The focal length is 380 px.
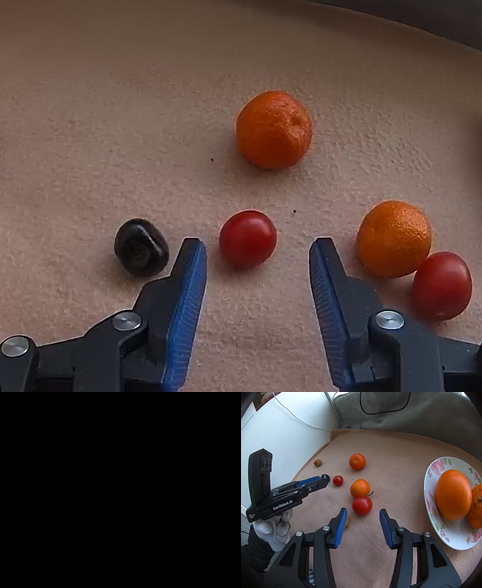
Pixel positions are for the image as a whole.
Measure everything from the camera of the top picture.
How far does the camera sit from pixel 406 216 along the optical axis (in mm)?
163

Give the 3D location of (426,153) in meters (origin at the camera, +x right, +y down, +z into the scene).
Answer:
(0.128, -0.027, 0.240)

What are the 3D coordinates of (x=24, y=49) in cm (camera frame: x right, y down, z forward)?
(-15.0, -9.5, 21.6)

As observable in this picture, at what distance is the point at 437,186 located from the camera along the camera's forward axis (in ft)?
0.735

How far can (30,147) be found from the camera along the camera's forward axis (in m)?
0.178

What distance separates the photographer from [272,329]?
15.3 centimetres

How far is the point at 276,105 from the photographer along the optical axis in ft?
0.619

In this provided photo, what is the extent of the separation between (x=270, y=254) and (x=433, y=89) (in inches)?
8.93

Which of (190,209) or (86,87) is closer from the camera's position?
(190,209)

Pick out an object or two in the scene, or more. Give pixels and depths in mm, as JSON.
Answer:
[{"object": "dark fruit", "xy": [140, 246], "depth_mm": 145}, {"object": "small red tomato", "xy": [247, 238], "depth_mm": 159}]

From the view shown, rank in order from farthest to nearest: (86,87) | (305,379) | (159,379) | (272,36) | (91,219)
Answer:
(272,36) → (86,87) → (91,219) → (305,379) → (159,379)

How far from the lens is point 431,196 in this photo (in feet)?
0.714

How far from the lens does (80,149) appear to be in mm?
184

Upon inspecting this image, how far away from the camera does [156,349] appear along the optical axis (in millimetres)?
77

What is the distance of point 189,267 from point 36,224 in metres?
0.092

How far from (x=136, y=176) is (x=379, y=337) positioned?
0.460ft

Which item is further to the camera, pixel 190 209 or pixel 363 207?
pixel 363 207

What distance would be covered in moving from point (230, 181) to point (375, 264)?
3.28 inches
